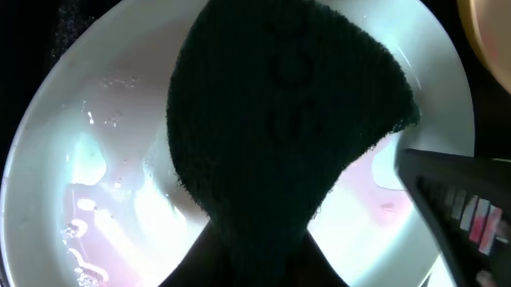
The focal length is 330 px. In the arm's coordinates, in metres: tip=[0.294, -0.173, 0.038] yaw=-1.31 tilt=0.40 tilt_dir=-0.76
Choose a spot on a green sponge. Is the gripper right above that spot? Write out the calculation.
Green sponge: at (289, 92)
Where the gripper would land: (217, 162)
Offset right in the image ≈ 0.001 m
Offset up in the image ≈ 0.042 m
Image right, in the arm's axes = (cos(yaw), sin(yaw)) = (cos(-1.31), sin(-1.31)) = (0.258, -0.966)
Image up, in the arm's axes = (-sin(yaw), cos(yaw)) = (0.966, 0.258)
Move = offset right × image right + offset up × image up = 0.001 × (0.258, -0.966) + 0.042 × (0.966, 0.258) = (0.041, 0.010) m
Target = tip + move = (0.294, -0.173) + (0.041, 0.010) = (0.335, -0.163) m
Distance to move = √(0.041² + 0.010²) = 0.042 m
Lined up (within 0.02 m)? 0.042 ≥ 0.02, so no
